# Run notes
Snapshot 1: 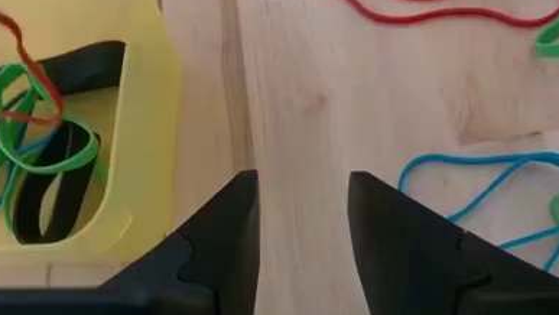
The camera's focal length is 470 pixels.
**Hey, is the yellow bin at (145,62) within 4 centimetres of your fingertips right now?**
No.

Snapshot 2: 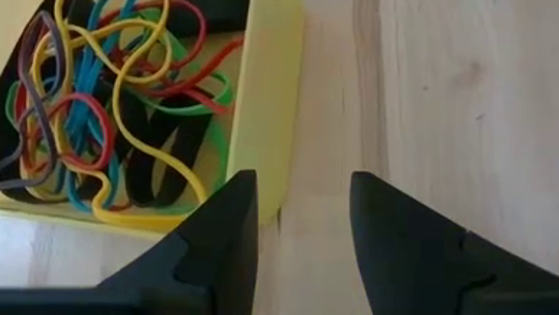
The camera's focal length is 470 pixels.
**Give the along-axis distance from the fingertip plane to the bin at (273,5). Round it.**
7 centimetres.

